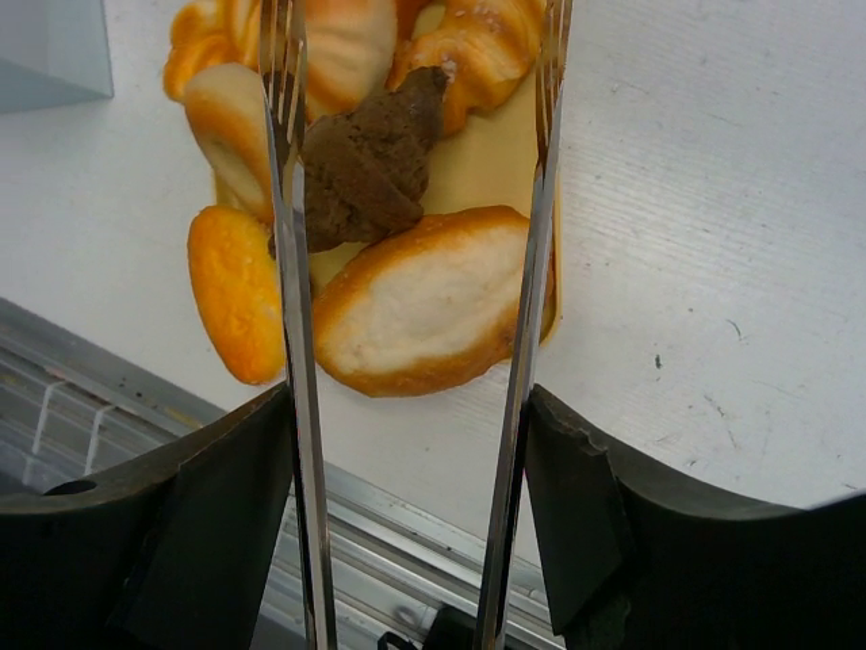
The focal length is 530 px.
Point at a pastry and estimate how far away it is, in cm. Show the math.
Pixel: (416, 317)
Endpoints: (412, 231), (439, 390)
Size in pixels = √((439 - 412)² + (390 - 231)²) = 161 px
True size ≈ 8.5 cm
Depth = focal length · true size / size in pixels = 530 · 8.5 / 161 = 28.0 cm
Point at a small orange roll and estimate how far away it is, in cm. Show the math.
Pixel: (233, 267)
Endpoints: (226, 207), (245, 382)
Size in pixels = √((245 - 226)² + (382 - 207)²) = 176 px
True size ≈ 10.7 cm
Depth = focal length · true size / size in pixels = 530 · 10.7 / 176 = 32.2 cm
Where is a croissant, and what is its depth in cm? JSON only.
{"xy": [485, 41], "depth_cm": 27.0}
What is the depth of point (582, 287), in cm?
31.5
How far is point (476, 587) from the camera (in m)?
0.361
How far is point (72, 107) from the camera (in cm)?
37.9
